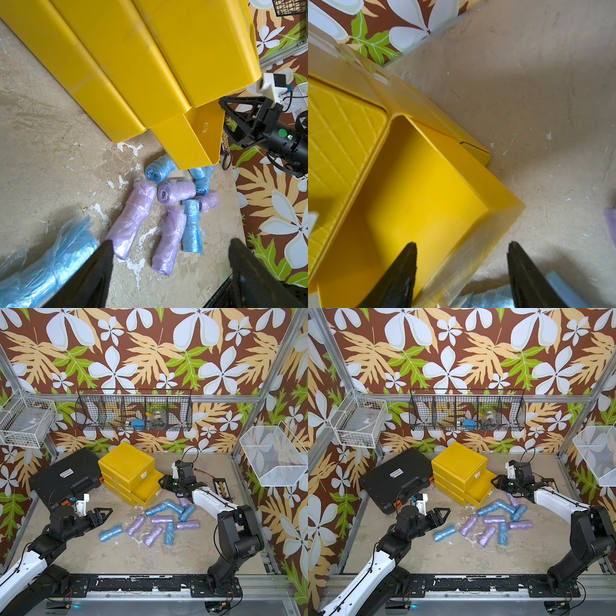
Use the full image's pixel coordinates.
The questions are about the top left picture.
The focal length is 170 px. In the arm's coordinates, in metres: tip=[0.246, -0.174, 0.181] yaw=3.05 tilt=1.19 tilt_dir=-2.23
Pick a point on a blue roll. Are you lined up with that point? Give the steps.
Blue roll: pixel (35, 272)
Going straight down, the gripper lands at: (62, 243)
Gap right in the image ~ -0.016 m
Gap up in the image ~ -0.021 m
Image right, in the arm's axes = (cos(yaw), sin(yaw)) = (cos(3.05), sin(3.05)) = (-0.996, 0.091)
Image up, in the arm's axes = (-sin(yaw), cos(yaw)) = (-0.091, -0.996)
Move = gap right * image right + gap up * image up = -0.016 * (-0.996, 0.091) + (-0.021) * (-0.091, -0.996) = (0.018, 0.019) m
Target = tip + move = (0.246, -0.174) + (0.018, 0.019) = (0.264, -0.155) m
Distance to move = sqrt(0.018**2 + 0.019**2) = 0.026 m
Lined up (within 0.02 m)? 0.026 >= 0.02, so no
